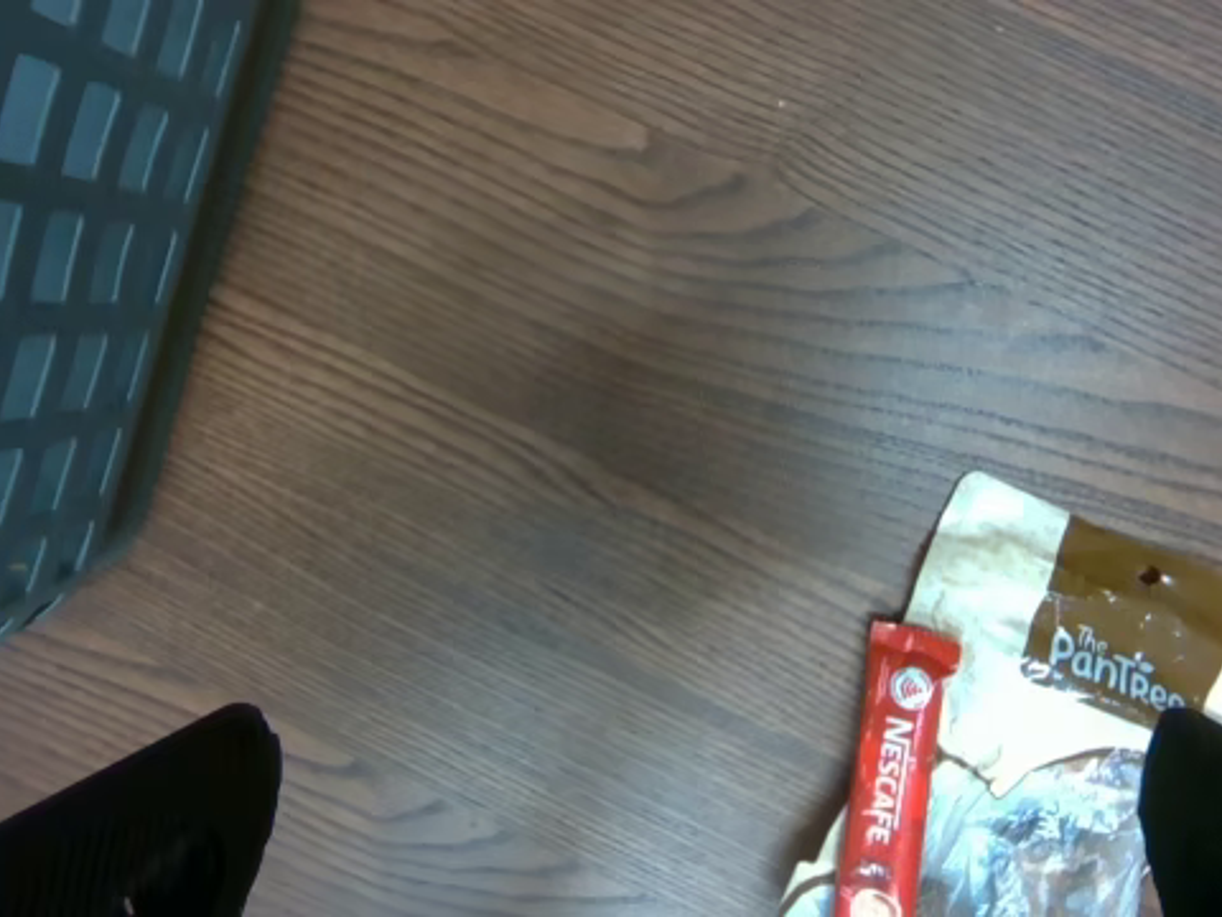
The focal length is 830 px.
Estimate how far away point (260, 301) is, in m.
0.326
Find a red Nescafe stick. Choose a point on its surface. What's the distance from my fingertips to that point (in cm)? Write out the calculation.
Where the fingertips would meet: at (693, 752), depth: about 9.5 cm
Red Nescafe stick: at (915, 653), depth: about 30.8 cm
Ahead = object depth - fingertip depth = 30.8 - 9.5 = 21.3 cm
Right of the fingertips: about 8.0 cm
Down from the fingertips: about 3.8 cm
Straight-line distance = sqrt(ahead^2 + right^2 + down^2) = sqrt(21.3^2 + 8.0^2 + 3.8^2) = 23.1 cm
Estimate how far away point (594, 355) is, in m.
0.320
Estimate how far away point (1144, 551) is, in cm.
31.3
